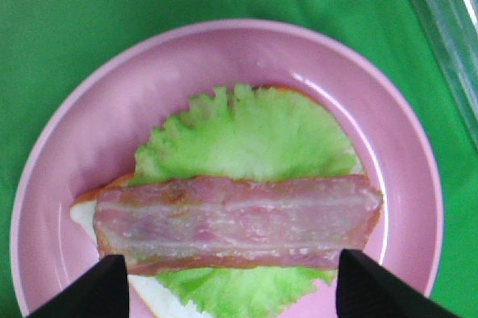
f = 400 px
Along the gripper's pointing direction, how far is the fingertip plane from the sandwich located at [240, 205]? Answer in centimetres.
6.8 cm
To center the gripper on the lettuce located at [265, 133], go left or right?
Right
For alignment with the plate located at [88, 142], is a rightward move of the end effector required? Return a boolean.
False
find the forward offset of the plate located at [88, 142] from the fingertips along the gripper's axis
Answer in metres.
0.083 m
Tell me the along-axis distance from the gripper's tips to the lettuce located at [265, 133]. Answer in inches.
3.2 in
